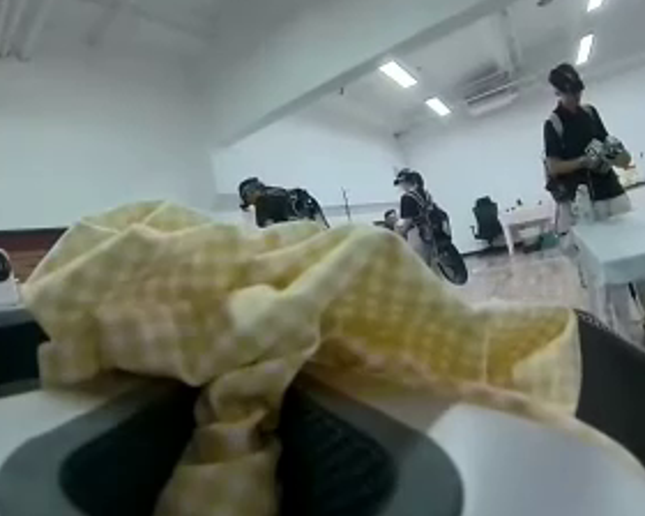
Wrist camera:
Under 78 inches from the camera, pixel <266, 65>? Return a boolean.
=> false
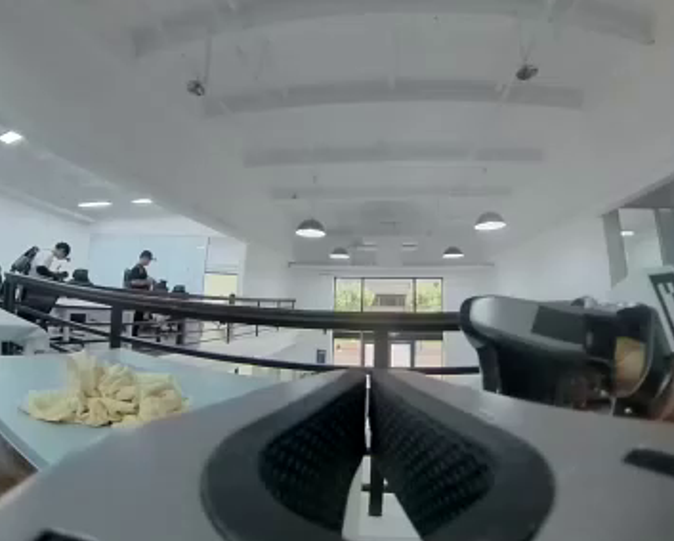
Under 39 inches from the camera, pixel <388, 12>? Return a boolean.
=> false
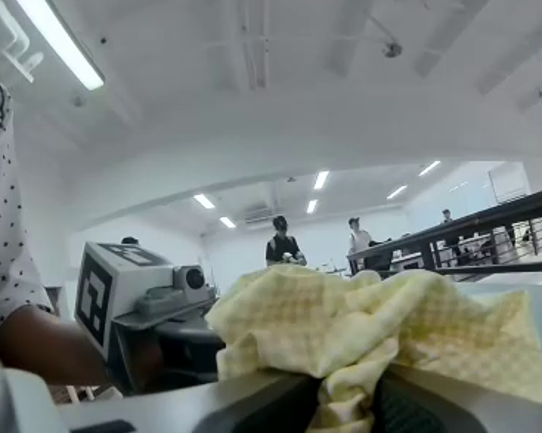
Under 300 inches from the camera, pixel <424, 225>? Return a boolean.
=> true
